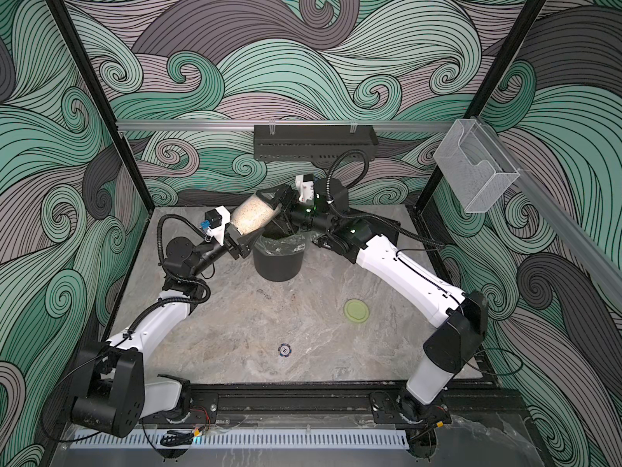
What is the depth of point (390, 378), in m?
0.808
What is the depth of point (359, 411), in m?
0.757
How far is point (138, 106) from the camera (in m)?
0.938
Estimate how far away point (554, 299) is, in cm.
68.6
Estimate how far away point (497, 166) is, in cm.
80.6
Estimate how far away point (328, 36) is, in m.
0.787
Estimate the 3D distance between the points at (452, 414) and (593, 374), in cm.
30.8
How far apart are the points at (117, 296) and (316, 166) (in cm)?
89.0
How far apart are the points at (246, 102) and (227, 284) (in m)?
0.624
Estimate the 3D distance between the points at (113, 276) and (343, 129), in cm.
95.0
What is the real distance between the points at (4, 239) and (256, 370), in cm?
68.2
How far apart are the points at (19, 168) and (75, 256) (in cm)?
28.1
